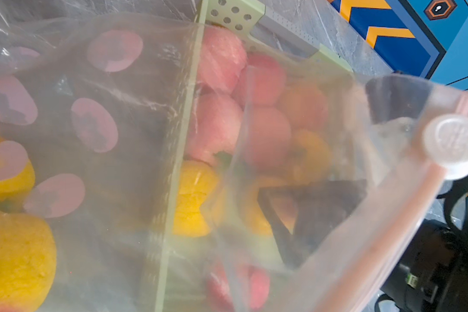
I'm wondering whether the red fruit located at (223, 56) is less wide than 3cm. no
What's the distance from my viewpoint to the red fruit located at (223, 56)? 0.282m
